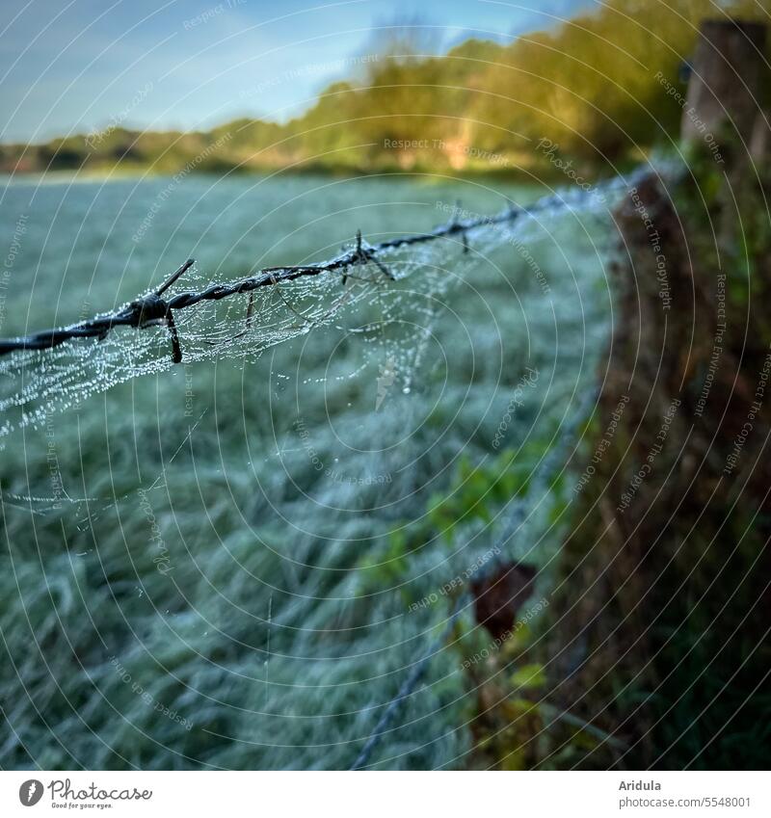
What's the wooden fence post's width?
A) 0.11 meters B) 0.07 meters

A) 0.11 meters

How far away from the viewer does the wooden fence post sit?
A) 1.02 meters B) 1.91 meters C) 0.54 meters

B) 1.91 meters

